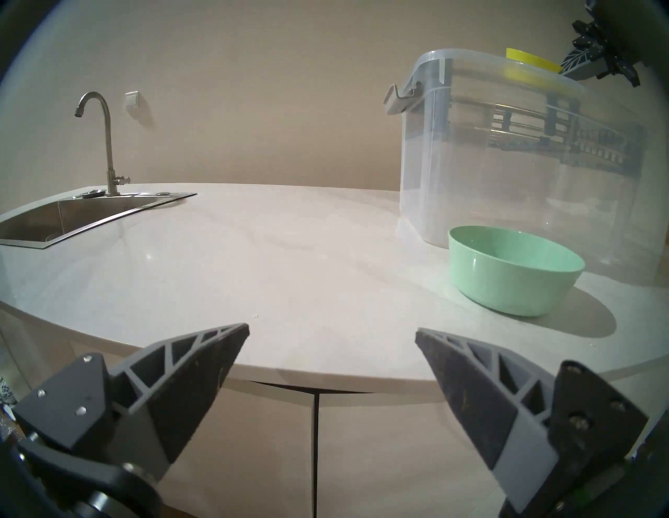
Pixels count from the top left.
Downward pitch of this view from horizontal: 22 deg
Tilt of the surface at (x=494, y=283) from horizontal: 73 deg
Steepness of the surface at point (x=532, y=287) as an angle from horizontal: 76 deg
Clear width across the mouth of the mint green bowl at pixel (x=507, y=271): 11 cm
